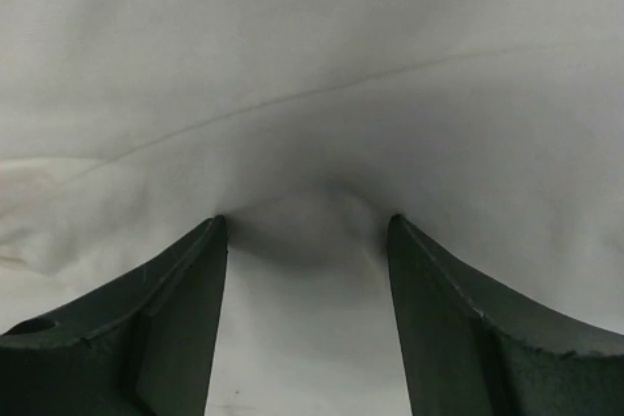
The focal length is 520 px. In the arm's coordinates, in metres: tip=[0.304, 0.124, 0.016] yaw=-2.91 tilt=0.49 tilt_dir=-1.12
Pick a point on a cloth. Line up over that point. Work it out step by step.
Cloth: at (307, 41)
Spot straight below the gripper: (309, 218)
Gap right in the picture: about 0.000 m
Gap up in the picture: about 0.052 m
Picture right, in the arm's axes = (cos(yaw), sin(yaw)) = (cos(-2.91), sin(-2.91)) = (-0.973, -0.230)
Picture up, in the arm's axes = (-sin(yaw), cos(yaw)) = (0.230, -0.973)
Move = gap right * picture right + gap up * picture up = 0.000 * (-0.973, -0.230) + 0.052 * (0.230, -0.973) = (0.012, -0.051) m
New position = tip + move = (0.304, 0.124) + (0.012, -0.051) = (0.316, 0.073) m
Length of the move = sqrt(0.012^2 + (-0.051)^2) = 0.052 m
Lined up before moving (within 0.02 m)? 0.052 >= 0.02, so no
